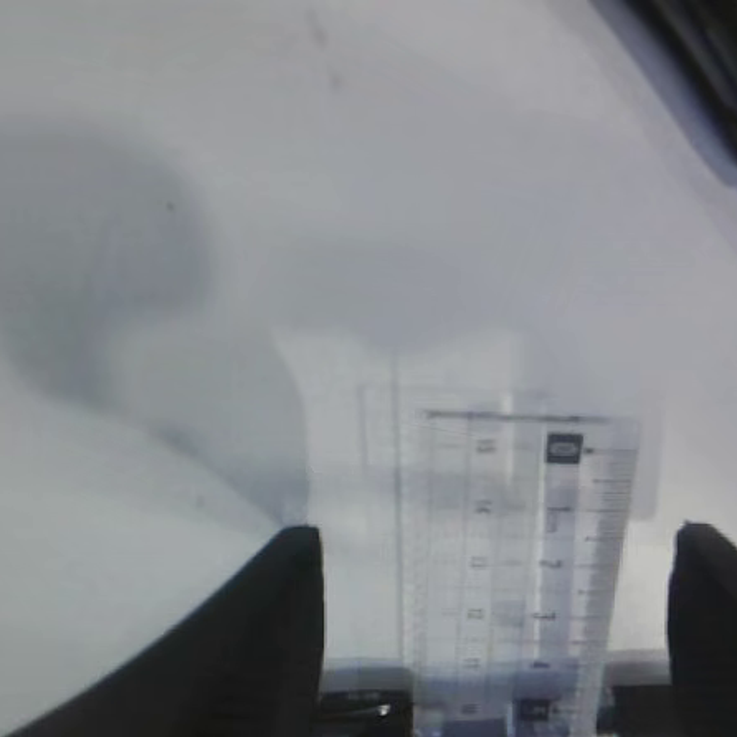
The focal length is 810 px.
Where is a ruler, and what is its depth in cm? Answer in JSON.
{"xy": [516, 496], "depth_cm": 13.5}
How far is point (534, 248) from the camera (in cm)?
12.0
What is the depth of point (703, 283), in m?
0.12
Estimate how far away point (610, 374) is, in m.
0.13
